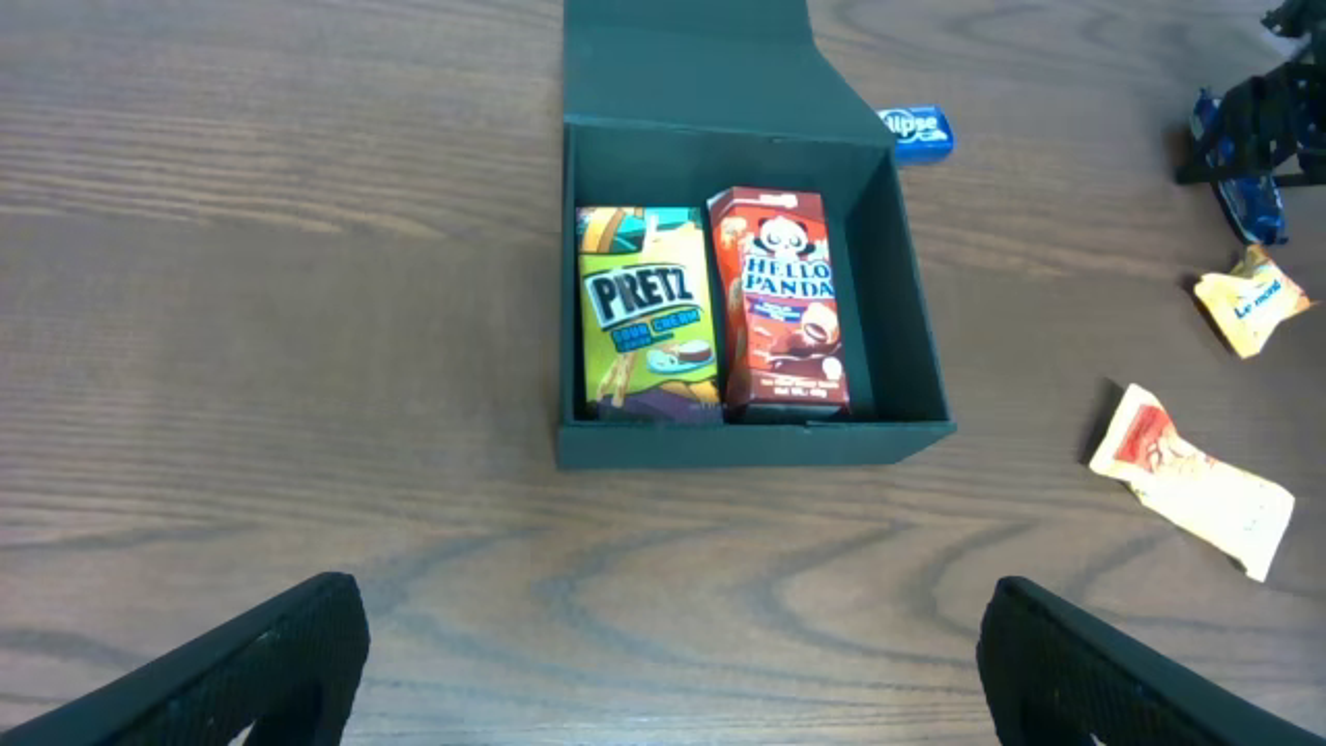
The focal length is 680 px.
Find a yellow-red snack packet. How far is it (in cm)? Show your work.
Pixel: (1223, 504)
Edges: (1111, 424), (1279, 539)
Span in pixels = sqrt((1279 - 1111)**2 + (539 - 424)**2) = 204 px
Physical span ~ 12.2 cm
Depth = focal length * physical span / span in pixels = 680 * 12.2 / 204 = 40.7 cm
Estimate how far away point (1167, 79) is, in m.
0.59
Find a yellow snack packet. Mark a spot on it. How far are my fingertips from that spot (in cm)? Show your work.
Where the fingertips would meet: at (660, 613), depth ~ 9.5 cm
Yellow snack packet: at (1254, 299), depth ~ 47.1 cm
Ahead = object depth - fingertip depth = 47.1 - 9.5 = 37.6 cm
Right of the fingertips ~ 41.6 cm
Down from the fingertips ~ -8.7 cm
Total distance = sqrt(ahead**2 + right**2 + down**2) = sqrt(37.6**2 + 41.6**2 + (-8.7)**2) = 56.7 cm
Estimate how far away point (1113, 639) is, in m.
0.07
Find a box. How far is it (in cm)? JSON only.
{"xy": [711, 104], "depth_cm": 41.4}
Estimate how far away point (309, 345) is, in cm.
38.9
